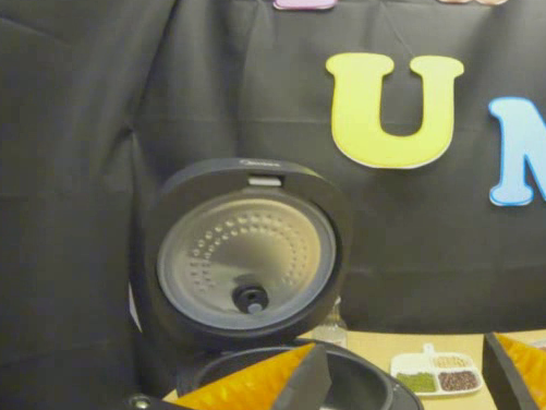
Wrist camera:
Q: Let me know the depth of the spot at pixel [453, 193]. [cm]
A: 75.8 centimeters
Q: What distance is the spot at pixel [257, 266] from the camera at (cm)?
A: 43.0 centimeters
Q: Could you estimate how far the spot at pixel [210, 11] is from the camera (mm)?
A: 935 millimeters
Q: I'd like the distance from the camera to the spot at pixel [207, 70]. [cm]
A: 91.1 centimeters
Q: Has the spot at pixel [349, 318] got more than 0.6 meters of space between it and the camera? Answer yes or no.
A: yes
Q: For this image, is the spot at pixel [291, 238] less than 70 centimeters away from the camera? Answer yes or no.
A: yes
